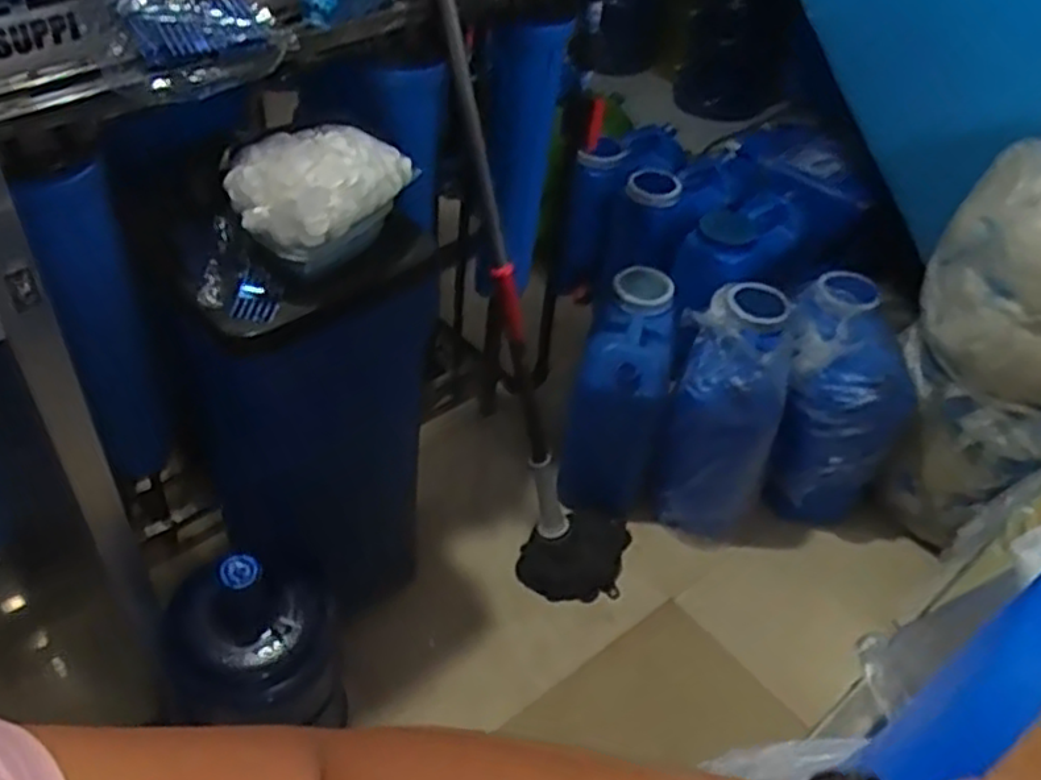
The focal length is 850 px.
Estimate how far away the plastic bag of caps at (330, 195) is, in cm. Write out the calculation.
Edges: (223, 179), (413, 178)
Physical size ≈ 23.2 cm
Size in the image = √((413 − 223)² + (179 − 178)²) = 190 px
Depth = focal length × physical size ÷ size in the image = 850 × 23.2 ÷ 190 = 103.8 cm
